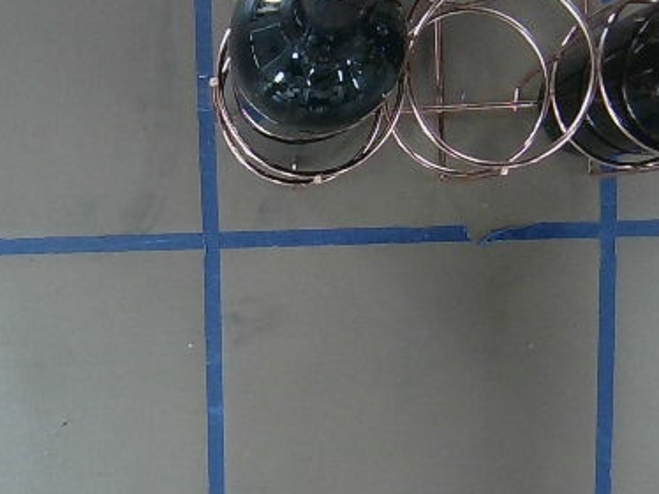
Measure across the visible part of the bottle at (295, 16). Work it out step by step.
Physical size ≈ 6.6 cm
Opposite edges: (233, 19), (402, 12)
Apparent size = √((402 - 233)² + (19 - 12)²) = 169 px
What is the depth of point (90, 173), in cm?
48.5
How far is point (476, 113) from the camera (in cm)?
48.0
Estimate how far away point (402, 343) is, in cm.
49.4
